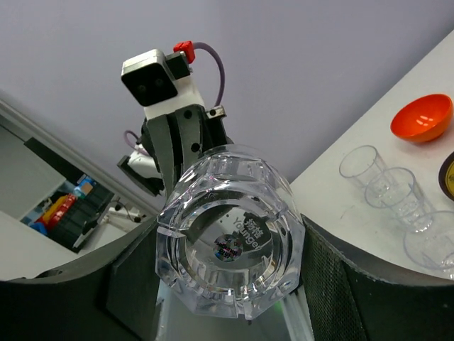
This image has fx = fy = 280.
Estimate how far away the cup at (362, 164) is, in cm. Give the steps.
Actual size ≈ 9.0 cm
Edges: (347, 178), (377, 151)
Apparent size = √((377 − 347)² + (178 − 151)²) = 40 px
Depth = focal length × actual size / apparent size = 280 × 9.0 / 40 = 63.0 cm
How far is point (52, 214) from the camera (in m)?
3.09
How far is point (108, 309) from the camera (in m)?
0.07
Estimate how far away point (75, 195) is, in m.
3.13
